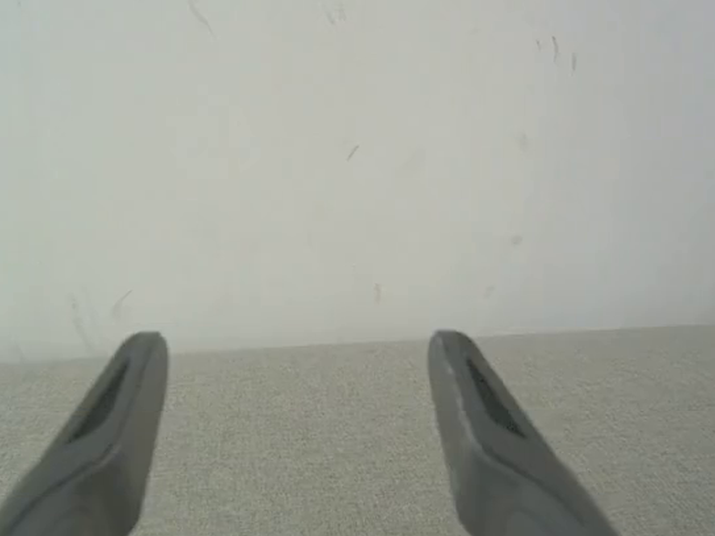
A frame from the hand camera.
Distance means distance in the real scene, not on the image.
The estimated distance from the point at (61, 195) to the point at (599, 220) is 47.7 centimeters.
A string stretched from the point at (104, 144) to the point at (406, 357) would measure 29.3 centimeters.
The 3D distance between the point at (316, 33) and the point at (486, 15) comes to 13.5 centimeters.
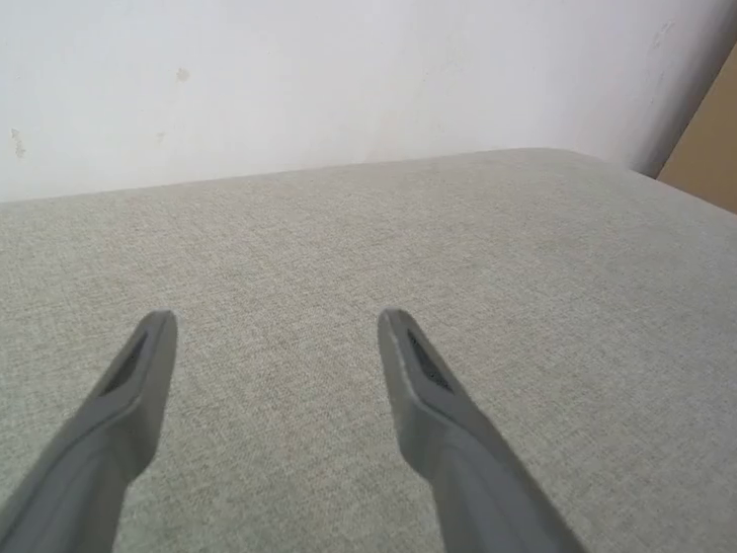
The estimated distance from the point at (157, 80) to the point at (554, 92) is 53.6 centimeters.
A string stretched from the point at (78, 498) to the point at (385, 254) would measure 21.0 centimeters.
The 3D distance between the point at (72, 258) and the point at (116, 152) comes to 22.7 centimeters.
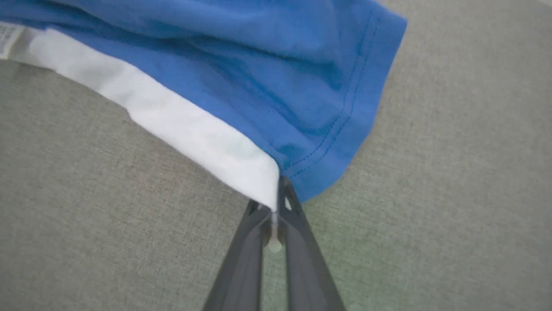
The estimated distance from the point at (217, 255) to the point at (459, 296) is 13.5 centimeters.
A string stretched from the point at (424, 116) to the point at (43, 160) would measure 23.1 centimeters.
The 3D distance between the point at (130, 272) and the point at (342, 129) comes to 13.6 centimeters.
